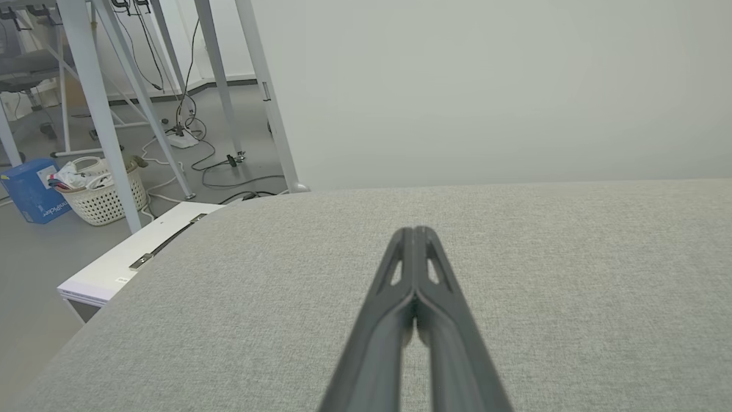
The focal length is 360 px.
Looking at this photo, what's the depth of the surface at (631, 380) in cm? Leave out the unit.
19.7
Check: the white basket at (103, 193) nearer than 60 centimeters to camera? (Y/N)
N
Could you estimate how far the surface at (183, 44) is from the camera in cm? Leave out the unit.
261.2
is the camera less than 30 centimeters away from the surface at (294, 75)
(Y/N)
N
